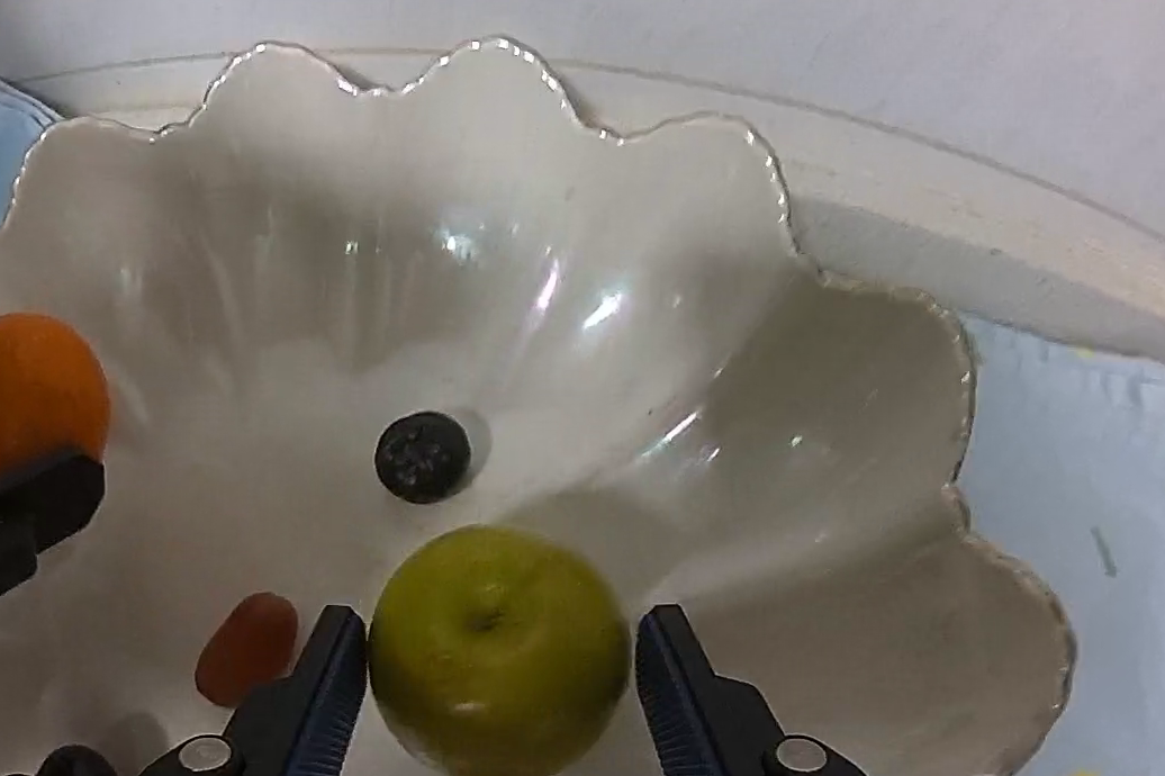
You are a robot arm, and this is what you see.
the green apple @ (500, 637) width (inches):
1.6
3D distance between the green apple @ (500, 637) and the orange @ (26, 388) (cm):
10.3
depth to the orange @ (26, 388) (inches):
4.5
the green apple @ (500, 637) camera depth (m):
0.095
